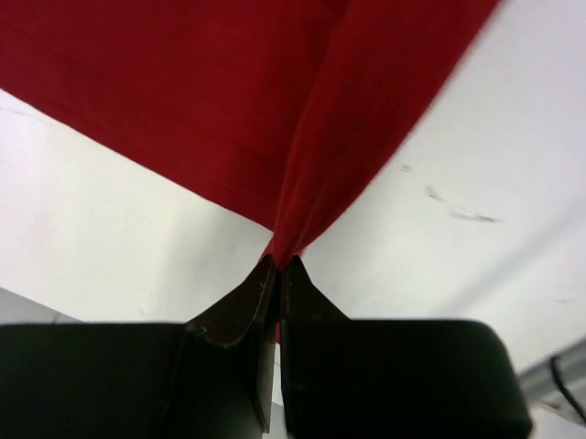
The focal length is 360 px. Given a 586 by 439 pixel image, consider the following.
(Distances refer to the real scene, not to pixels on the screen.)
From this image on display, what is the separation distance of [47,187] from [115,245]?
2.17 inches

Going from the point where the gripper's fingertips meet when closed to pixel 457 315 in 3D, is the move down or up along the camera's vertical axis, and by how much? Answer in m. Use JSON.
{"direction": "down", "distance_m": 0.043}

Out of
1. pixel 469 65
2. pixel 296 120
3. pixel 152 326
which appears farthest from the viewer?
pixel 296 120

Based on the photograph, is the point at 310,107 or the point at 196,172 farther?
the point at 196,172

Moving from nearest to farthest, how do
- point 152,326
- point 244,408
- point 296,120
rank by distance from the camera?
point 152,326 < point 244,408 < point 296,120

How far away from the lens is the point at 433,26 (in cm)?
14.3

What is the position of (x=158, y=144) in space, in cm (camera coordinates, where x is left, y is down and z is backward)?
(7.5, -4.4, -19.5)

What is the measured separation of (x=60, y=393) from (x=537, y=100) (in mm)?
189

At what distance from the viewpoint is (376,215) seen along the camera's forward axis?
20.0 centimetres

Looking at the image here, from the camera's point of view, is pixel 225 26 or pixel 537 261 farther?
pixel 537 261

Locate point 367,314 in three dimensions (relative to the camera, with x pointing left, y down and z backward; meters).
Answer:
(-0.050, 0.062, -0.247)

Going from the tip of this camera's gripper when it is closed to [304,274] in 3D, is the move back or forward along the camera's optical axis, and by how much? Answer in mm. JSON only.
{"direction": "back", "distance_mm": 31}

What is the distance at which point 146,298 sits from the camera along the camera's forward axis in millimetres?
275

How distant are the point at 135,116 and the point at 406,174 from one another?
14.5cm

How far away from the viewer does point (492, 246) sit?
0.200m

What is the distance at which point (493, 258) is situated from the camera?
0.671 feet

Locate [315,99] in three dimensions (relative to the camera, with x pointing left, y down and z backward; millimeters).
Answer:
(-9, -58, -166)

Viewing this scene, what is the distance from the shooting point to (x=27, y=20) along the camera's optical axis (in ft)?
0.547

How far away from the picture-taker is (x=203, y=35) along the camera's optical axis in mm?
157

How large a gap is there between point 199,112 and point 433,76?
112mm

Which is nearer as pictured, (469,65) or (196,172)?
(469,65)

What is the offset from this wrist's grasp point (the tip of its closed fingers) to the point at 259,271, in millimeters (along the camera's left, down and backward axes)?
(6, 0, 27)

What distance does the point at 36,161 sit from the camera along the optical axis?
0.708 ft

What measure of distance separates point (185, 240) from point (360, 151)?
128mm

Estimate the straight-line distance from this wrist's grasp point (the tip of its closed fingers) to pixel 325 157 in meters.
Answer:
0.060

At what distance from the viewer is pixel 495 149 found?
16.9 centimetres
